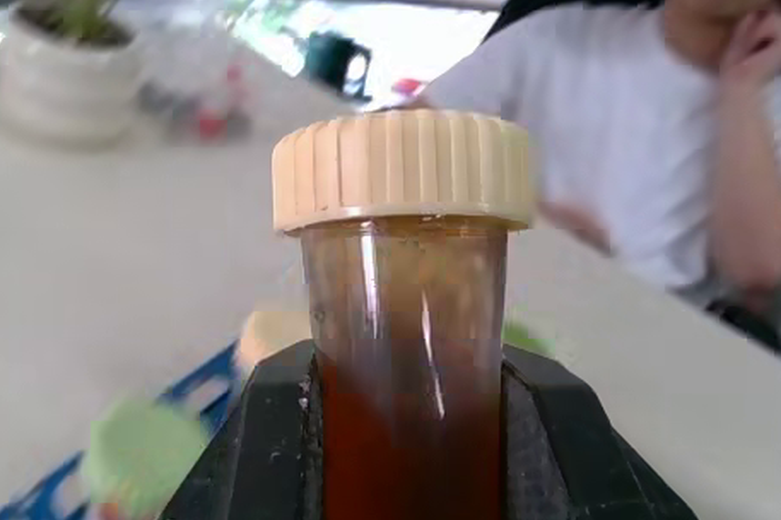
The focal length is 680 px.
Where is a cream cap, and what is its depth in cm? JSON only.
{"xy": [383, 165], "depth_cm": 7.6}
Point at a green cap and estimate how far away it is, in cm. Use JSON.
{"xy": [144, 449], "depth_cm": 18.9}
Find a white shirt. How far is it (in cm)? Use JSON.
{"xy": [616, 113], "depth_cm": 89.9}
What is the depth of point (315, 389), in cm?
8.3
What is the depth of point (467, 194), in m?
0.08
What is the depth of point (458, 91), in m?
1.02
